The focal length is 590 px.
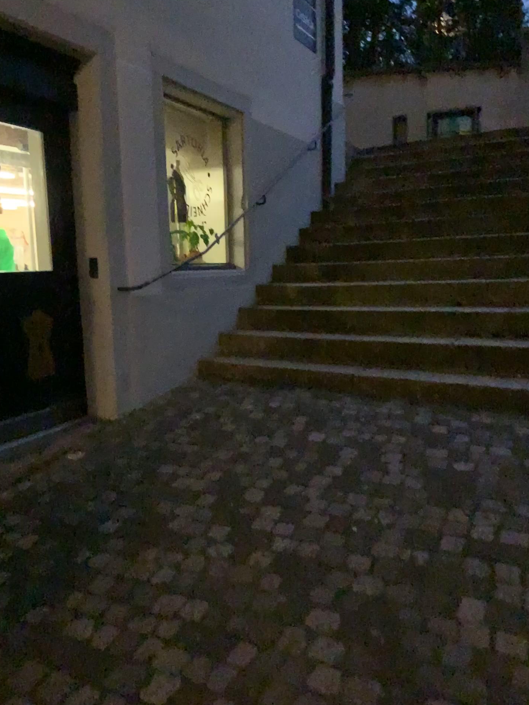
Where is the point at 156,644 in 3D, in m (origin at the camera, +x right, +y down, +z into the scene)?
(-0.33, 0.89, 1.81)

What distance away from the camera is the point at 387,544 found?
7.13ft

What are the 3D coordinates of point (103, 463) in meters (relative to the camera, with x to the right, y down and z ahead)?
(-0.84, 0.58, 3.09)

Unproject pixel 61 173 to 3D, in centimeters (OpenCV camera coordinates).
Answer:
(-119, -105, 344)

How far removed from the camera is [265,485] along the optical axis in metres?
2.70

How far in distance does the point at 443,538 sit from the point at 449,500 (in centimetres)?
28

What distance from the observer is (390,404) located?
11.6 ft

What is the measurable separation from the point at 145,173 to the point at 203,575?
256cm

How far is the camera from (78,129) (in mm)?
3401

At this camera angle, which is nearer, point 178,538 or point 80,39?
point 178,538

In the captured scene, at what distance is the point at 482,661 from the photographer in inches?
63.8

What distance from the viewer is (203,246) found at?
476 centimetres

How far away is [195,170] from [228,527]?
302 centimetres

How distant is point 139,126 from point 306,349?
74.1 inches

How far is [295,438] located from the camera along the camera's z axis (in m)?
3.18

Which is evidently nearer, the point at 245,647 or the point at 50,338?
the point at 245,647

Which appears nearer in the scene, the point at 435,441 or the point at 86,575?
the point at 86,575

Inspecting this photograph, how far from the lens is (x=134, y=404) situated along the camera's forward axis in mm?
3797

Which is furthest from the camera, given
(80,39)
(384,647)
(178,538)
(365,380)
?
(365,380)

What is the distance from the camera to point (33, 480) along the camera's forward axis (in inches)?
117

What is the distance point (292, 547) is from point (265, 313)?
2943 mm

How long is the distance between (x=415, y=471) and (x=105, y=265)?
209cm

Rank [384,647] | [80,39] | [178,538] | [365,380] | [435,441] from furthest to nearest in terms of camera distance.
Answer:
1. [365,380]
2. [80,39]
3. [435,441]
4. [178,538]
5. [384,647]
